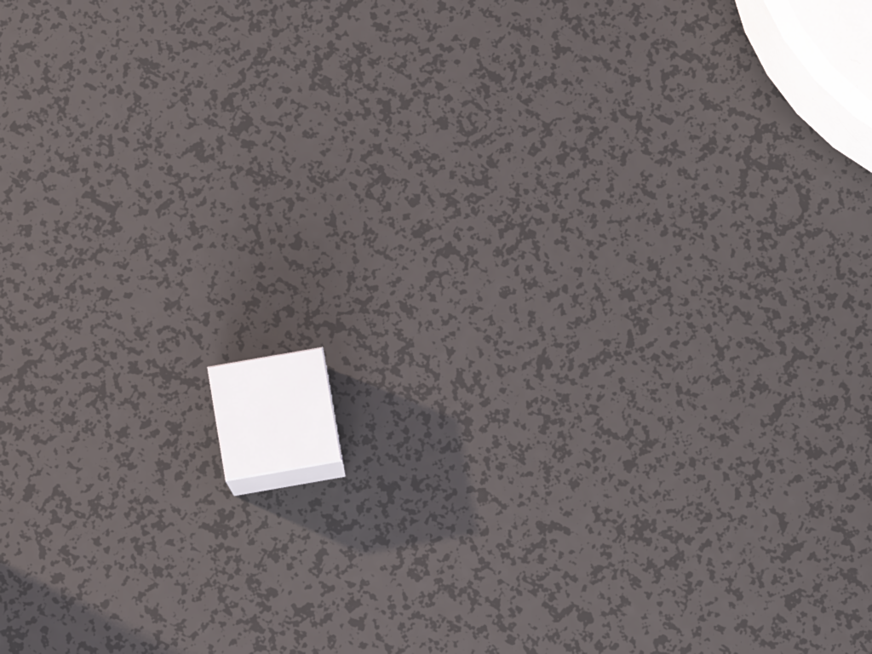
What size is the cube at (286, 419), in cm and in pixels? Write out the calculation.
Actual span ~ 2.7 cm
Edges: (218, 431), (334, 411)
Apparent span = sqrt((334 - 218)**2 + (431 - 411)**2) = 118 px
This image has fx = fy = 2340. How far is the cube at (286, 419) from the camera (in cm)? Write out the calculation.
Distance = focal length * actual span / apparent span = 2340 * 2.7 / 118 = 53.5 cm
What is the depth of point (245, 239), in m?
0.576
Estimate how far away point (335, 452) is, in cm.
53.8
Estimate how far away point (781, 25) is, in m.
0.555
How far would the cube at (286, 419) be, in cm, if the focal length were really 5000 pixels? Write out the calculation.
Distance = focal length * actual span / apparent span = 5000 * 2.7 / 118 = 114.4 cm
